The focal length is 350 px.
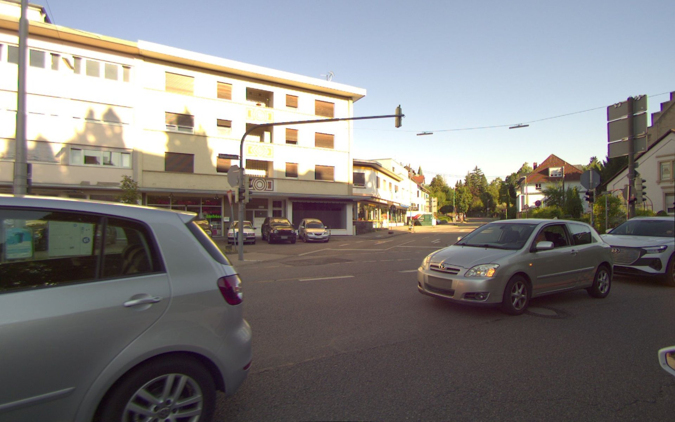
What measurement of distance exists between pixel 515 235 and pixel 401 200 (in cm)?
4780

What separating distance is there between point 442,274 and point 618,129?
16819 mm

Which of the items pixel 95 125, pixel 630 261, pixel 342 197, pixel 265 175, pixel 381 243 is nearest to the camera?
pixel 630 261

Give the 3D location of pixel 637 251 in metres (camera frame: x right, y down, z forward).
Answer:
(6.99, 0.85, 8.13)

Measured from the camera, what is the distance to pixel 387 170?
147 ft

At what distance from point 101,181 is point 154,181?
10.1ft

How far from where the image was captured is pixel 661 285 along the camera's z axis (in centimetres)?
770

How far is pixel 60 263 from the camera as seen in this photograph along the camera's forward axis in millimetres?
2925

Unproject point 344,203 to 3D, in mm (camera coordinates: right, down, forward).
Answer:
(395, -840, 31540)

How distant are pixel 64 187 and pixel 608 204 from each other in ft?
131

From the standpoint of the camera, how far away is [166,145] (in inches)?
966

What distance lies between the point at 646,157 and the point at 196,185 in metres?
42.2

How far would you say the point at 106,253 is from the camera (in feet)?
10.6

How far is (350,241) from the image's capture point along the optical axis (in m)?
22.6

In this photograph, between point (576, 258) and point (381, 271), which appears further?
point (381, 271)

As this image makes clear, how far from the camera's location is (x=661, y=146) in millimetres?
33372

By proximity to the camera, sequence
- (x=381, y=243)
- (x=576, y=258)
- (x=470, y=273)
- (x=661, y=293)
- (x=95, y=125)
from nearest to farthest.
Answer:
(x=470, y=273) → (x=576, y=258) → (x=661, y=293) → (x=381, y=243) → (x=95, y=125)

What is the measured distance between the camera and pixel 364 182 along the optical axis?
37849 millimetres

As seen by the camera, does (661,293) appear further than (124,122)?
No

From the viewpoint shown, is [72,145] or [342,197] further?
[342,197]

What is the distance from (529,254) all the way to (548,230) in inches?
50.8

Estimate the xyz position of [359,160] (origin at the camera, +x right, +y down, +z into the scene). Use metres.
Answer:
(2.04, -5.49, 37.20)

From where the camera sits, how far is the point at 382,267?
10.2m
